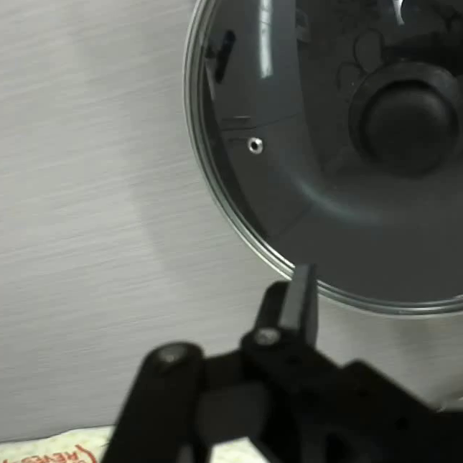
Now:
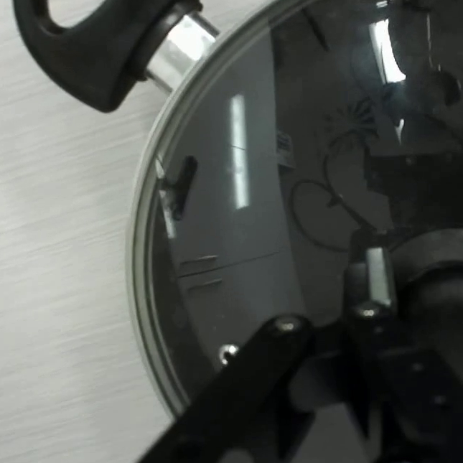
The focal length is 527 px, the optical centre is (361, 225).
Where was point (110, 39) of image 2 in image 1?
out of view
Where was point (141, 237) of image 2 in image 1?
[194, 91]
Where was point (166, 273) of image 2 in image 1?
[216, 114]
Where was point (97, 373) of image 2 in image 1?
[152, 204]
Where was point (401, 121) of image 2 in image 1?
out of view
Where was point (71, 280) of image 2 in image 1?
[130, 127]
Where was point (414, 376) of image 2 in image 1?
on the gripper
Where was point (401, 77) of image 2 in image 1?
out of view
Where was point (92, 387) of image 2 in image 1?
[147, 215]
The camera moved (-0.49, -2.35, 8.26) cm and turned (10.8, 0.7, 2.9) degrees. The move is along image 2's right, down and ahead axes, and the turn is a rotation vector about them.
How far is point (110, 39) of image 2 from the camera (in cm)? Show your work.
Match in image 1: out of view, so can't triangulate
Estimated depth ≈ 20.3 cm
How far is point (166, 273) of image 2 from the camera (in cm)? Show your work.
Match in image 1: (216, 114)
Lens distortion: small
Corrected for the turn = (216, 114) rotated by (-10.8, -0.7, -2.9) degrees = (209, 222)
Parallax in y = 222 - 273 = -51 px
Pixels from centre = 222 - 225 = -3 px
Depth = (focal length * move down - pixels from centre * move ahead) / parallax = (527 * (-2.35) - (-3) * 8.26) / (-51) = (-1238.45 - (-24.78)) / (-51) = -1213.67 / (-51) = 23.8 cm
